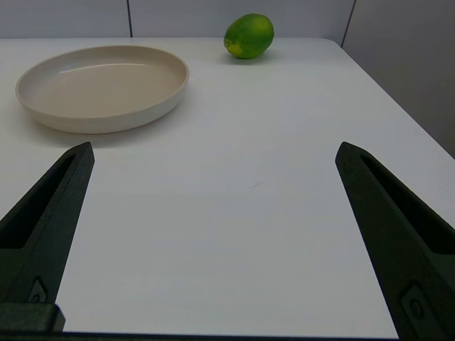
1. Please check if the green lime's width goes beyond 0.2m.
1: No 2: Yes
1
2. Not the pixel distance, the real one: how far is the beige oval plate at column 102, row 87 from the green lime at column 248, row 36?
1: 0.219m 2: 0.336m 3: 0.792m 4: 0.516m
1
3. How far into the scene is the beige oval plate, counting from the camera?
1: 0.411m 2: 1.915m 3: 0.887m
1
